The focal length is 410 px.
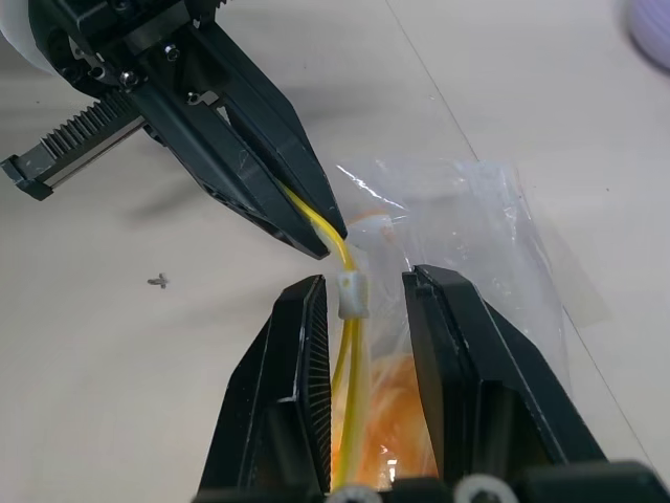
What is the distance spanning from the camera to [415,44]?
295 mm

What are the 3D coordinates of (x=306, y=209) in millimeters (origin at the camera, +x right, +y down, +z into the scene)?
(-6, -11, 112)

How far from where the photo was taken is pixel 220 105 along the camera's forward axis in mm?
119

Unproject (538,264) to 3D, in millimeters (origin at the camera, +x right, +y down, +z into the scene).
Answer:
(122, 8, 240)

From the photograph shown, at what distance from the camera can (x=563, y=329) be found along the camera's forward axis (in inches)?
8.99

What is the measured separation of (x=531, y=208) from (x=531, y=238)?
0.074 feet

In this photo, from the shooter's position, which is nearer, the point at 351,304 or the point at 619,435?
the point at 351,304

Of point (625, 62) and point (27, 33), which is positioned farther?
point (625, 62)

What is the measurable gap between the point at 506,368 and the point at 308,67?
0.788 ft

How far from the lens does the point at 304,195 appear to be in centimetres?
11.1

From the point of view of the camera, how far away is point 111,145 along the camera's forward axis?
0.453 feet

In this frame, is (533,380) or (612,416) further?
(612,416)

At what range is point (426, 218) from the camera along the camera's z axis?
23.0 centimetres

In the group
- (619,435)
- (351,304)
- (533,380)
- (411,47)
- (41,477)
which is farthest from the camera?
(411,47)

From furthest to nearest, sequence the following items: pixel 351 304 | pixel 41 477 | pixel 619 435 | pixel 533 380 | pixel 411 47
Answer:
pixel 411 47
pixel 619 435
pixel 41 477
pixel 351 304
pixel 533 380

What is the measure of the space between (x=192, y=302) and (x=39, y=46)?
0.111 m

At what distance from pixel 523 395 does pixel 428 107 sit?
0.799ft

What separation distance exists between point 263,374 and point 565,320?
21.9cm

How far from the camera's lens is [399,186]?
0.235m

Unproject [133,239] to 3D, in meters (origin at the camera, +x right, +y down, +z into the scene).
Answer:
(-0.091, -0.006, 0.191)

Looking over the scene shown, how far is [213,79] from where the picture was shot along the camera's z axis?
0.116 metres

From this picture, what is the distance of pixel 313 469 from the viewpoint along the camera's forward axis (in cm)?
6.4

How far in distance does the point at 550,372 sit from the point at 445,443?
0.065 ft
